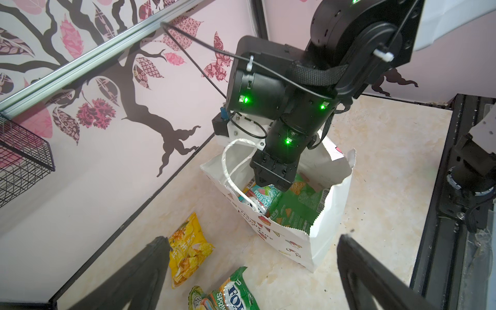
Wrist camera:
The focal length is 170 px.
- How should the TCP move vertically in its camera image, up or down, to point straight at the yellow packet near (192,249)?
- down
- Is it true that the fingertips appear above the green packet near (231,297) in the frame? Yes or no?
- yes
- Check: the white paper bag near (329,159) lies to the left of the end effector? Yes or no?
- no
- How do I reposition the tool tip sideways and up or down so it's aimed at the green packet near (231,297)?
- left: 3.7 centimetres and down: 33.1 centimetres
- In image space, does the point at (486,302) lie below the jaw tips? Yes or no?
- yes
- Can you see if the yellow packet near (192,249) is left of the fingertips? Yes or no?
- yes
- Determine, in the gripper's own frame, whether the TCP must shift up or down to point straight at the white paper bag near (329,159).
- down
